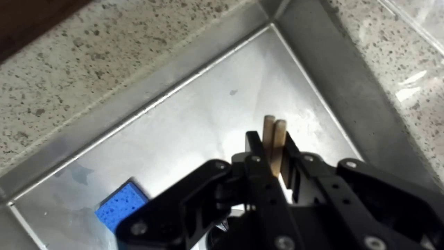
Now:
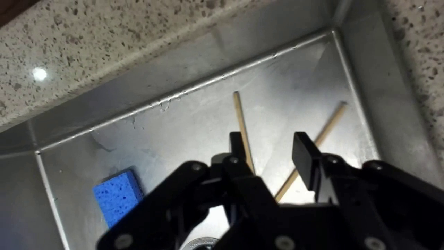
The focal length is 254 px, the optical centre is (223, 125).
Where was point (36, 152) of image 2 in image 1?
[9, 204]
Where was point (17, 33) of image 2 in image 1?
[30, 63]
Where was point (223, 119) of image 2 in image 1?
[208, 109]
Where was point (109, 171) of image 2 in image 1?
[106, 191]
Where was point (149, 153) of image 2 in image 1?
[147, 162]
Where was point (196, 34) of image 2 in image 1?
[206, 33]
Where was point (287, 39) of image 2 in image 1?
[243, 34]
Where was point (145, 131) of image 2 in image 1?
[137, 140]
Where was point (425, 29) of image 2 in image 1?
[350, 3]
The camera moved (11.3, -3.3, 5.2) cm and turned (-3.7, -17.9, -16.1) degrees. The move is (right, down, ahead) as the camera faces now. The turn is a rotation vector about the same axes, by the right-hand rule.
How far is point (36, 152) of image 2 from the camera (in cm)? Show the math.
Match in image 1: (9, 204)
Lens distortion: small
Corrected for the turn = (9, 204) rotated by (3.7, 17.9, 16.1) degrees = (112, 133)
Parallax in x = 112 - 36 = 76 px
Pixels from centre = 112 - 223 = -111 px
Depth = (focal length × move right - pixels from centre × move ahead) / parallax = (254 × 11.3 - (-111) × 5.2) / 76 = (2870.2 - (-577.2)) / 76 = 3447.4 / 76 = 45.4 cm
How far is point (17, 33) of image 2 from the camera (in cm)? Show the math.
Match in image 1: (30, 63)
Lens distortion: small
Corrected for the turn = (30, 63) rotated by (3.7, 17.9, 16.1) degrees = (153, 21)
Parallax in x = 153 - 17 = 136 px
Pixels from centre = 153 - 223 = -70 px
Depth = (focal length × move right - pixels from centre × move ahead) / parallax = (254 × 11.3 - (-70) × 5.2) / 136 = (2870.2 - (-364)) / 136 = 3234.2 / 136 = 23.8 cm
